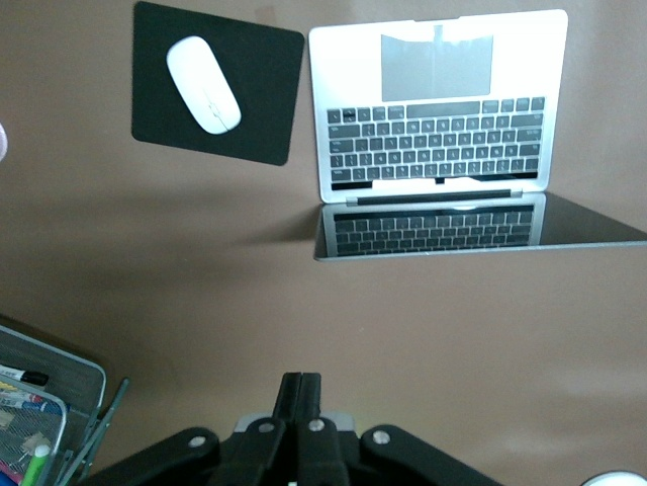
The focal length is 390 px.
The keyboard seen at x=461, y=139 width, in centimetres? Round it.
9 centimetres.
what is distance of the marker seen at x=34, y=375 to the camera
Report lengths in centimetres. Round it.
58 centimetres.
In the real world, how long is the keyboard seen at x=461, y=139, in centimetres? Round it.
27 centimetres.
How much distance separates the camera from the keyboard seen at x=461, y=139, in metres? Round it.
0.50 metres.
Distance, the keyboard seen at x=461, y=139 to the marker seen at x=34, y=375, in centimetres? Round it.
69 centimetres.
